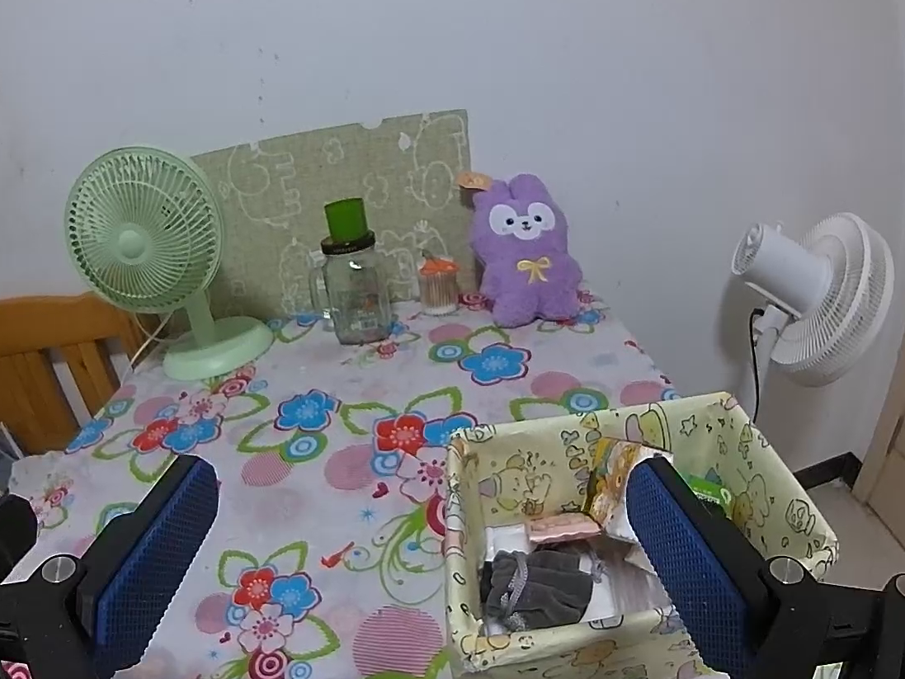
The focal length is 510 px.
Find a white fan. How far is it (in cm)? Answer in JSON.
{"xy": [826, 286], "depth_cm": 58.7}
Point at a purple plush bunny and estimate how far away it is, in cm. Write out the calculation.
Position in the image: (518, 231)
Endpoints: (480, 259), (567, 241)
Size in pixels = sqrt((567 - 480)^2 + (259 - 241)^2) = 89 px
Physical size: about 12.2 cm
Distance from the camera = focal length * physical size / size in pixels = 510 * 12.2 / 89 = 69.9 cm
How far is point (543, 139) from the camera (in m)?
0.709
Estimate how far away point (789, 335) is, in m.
0.648
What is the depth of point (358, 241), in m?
0.631
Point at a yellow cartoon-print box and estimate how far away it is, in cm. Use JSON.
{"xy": [509, 473], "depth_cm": 31.3}
